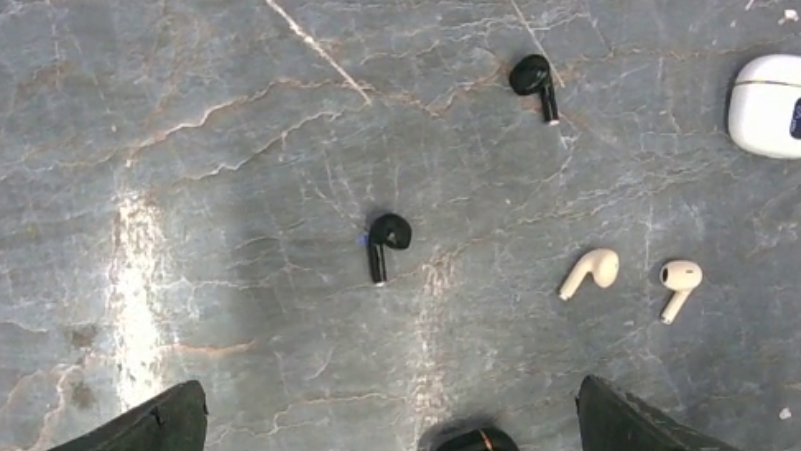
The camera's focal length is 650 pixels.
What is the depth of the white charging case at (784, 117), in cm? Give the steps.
True size ≈ 4.5 cm
Edges: (778, 156), (794, 56)
Size in the image = √((794 − 778)² + (156 − 56)²) = 101 px
Distance = focal length × true size ÷ size in the image = 650 × 4.5 ÷ 101 = 29.0 cm
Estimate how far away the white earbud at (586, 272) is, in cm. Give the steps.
True size ≈ 2.4 cm
Edges: (566, 278), (617, 264)
Size in the image = √((617 − 566)² + (278 − 264)²) = 53 px
Distance = focal length × true size ÷ size in the image = 650 × 2.4 ÷ 53 = 29.4 cm
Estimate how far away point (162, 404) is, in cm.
13.0
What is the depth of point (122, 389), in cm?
27.4
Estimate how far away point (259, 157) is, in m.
0.27
